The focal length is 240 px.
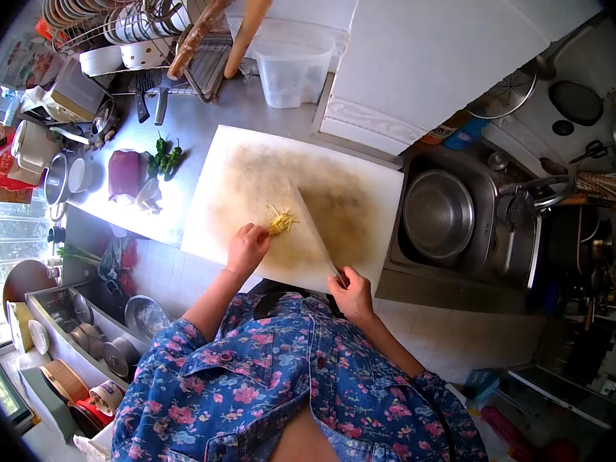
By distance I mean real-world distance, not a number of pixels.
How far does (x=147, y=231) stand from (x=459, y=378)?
2204 mm

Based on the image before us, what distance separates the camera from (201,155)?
55.7 centimetres

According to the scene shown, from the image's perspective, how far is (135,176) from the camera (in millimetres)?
525

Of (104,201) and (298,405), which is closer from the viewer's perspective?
(298,405)

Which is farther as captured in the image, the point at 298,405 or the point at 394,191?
the point at 394,191

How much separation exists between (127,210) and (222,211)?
0.32 metres

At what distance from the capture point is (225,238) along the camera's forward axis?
0.54 m

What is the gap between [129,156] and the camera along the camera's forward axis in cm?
49.5

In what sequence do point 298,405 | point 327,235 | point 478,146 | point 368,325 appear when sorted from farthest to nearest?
point 478,146
point 327,235
point 368,325
point 298,405

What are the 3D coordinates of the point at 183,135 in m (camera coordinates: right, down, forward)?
(-0.358, -0.269, 0.567)

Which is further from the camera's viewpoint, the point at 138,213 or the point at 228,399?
the point at 138,213

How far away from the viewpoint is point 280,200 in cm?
55.1

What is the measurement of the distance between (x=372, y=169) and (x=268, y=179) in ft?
0.84

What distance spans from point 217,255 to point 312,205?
26.0 cm

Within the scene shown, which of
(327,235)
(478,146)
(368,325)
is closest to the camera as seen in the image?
(368,325)

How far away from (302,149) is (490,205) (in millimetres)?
678

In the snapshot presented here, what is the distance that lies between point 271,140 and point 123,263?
1.43 metres

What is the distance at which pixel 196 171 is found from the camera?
551 mm

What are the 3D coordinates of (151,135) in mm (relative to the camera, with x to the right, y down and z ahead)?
(-465, -278, 545)

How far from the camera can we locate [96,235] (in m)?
1.13

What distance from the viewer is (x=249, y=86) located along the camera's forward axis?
1.941 feet

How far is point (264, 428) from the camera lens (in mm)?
140

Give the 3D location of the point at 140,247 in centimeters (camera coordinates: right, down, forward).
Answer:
(-114.3, 12.2, 131.4)
